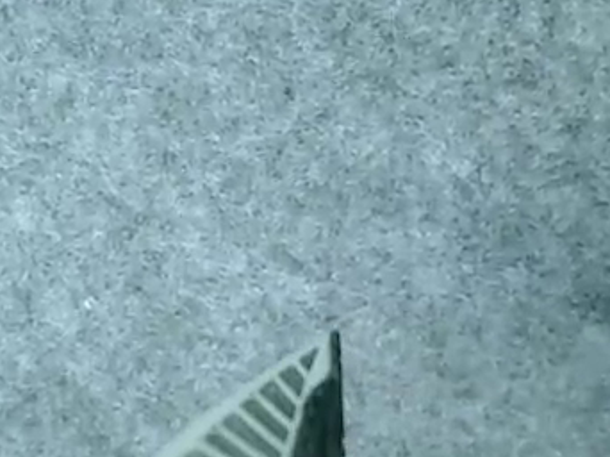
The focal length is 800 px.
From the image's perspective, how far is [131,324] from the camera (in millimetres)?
189

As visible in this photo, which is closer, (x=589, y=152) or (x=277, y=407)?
(x=277, y=407)

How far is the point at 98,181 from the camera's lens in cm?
18.6

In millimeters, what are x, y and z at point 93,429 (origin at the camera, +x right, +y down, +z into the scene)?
(-48, 46, 194)

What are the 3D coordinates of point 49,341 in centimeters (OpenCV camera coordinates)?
(-5.8, 2.6, 19.3)

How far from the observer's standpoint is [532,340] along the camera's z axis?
0.563 ft

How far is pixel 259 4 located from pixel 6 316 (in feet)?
0.300

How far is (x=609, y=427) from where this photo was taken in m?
0.171

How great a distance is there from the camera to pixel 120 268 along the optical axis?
187mm

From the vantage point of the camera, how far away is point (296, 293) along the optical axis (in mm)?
180

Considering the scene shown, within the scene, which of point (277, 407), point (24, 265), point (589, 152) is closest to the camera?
point (277, 407)

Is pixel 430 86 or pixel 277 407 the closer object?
pixel 277 407

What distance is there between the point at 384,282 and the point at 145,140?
0.061m

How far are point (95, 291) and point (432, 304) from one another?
0.249 ft

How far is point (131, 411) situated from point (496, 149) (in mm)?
102

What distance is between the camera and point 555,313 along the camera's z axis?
0.170 m

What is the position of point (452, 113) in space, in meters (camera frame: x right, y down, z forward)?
(0.031, -0.025, 0.169)

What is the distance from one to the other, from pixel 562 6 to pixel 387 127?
0.044 metres

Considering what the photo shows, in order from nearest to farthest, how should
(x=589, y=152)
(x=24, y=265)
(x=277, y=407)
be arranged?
(x=277, y=407) < (x=589, y=152) < (x=24, y=265)

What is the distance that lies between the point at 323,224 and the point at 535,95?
53 millimetres

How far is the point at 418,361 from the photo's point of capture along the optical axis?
17.7cm

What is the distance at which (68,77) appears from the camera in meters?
0.184
